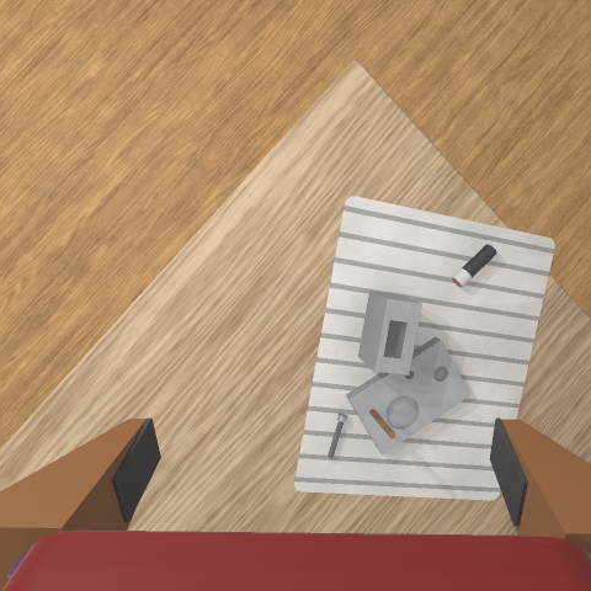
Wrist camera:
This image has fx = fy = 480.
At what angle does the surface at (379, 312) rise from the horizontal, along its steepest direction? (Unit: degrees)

89 degrees.

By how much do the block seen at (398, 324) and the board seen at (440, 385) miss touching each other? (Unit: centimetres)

0.6cm.

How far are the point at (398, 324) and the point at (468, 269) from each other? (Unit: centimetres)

9.6cm.

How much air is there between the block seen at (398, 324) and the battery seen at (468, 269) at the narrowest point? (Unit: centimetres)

5.5cm.

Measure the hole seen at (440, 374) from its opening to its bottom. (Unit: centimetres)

0.8cm.

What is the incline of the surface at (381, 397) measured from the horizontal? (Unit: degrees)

0 degrees.

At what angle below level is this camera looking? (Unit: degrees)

78 degrees.

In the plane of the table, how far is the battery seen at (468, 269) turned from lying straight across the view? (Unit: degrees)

42 degrees.

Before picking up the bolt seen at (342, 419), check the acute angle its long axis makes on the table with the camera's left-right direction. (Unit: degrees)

73 degrees.

